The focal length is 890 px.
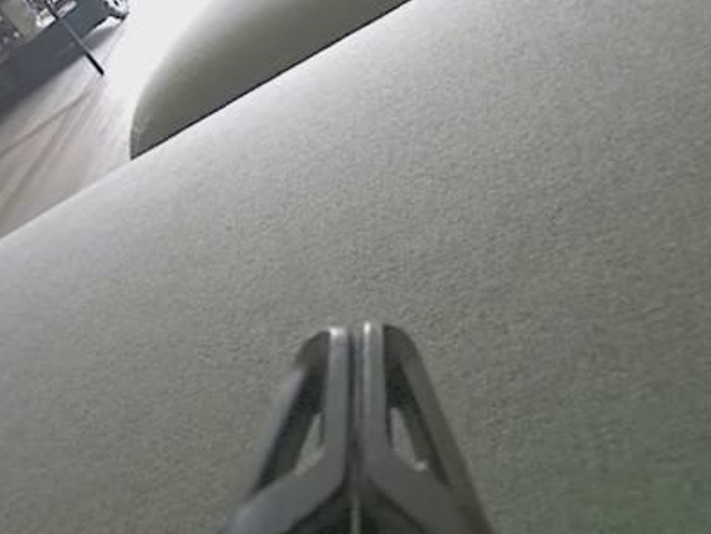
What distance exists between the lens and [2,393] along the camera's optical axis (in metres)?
0.389

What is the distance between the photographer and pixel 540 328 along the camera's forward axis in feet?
0.779

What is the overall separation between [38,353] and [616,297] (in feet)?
0.880

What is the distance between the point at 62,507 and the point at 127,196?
22.9 cm

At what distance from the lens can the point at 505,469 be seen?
8.48 inches

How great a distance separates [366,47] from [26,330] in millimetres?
218

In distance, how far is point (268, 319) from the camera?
12.19 inches

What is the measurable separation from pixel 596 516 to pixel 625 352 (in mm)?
43

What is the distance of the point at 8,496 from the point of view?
327 mm

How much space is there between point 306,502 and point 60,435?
28.0 centimetres

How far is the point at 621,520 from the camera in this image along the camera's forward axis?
192 millimetres

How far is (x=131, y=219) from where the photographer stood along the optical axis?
45.7 centimetres

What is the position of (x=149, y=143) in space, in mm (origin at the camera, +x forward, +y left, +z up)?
(774, 179, 106)

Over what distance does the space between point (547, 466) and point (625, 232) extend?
71 mm

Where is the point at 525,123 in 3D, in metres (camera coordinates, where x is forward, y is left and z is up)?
(0.306, -0.058, 0.048)

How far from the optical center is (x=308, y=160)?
38.4 centimetres

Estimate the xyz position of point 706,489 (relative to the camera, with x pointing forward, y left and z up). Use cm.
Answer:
(18.7, -7.3, -4.7)

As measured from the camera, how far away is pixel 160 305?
36.4 centimetres
